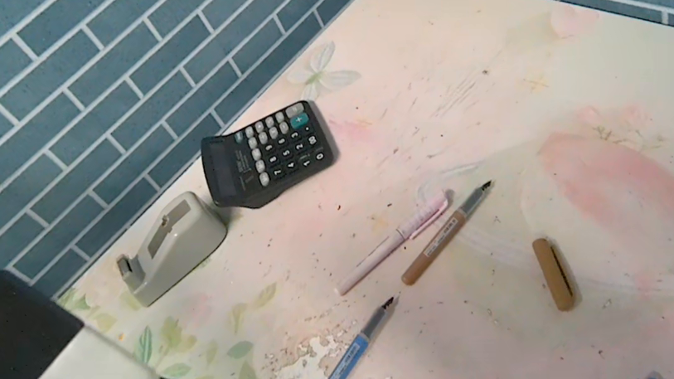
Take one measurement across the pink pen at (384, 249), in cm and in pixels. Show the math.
True span ≈ 13.7 cm
Edge pixels: (337, 289), (449, 196)
Span in pixels = √((449 − 337)² + (289 − 196)²) = 146 px
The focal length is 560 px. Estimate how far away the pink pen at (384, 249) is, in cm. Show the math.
Distance = focal length × true span / span in pixels = 560 × 13.7 / 146 = 52.5 cm
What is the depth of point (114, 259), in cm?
69.7
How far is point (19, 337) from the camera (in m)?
0.12
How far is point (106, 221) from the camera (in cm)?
76.5
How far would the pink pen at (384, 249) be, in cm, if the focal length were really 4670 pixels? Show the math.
Distance = focal length × true span / span in pixels = 4670 × 13.7 / 146 = 438.2 cm
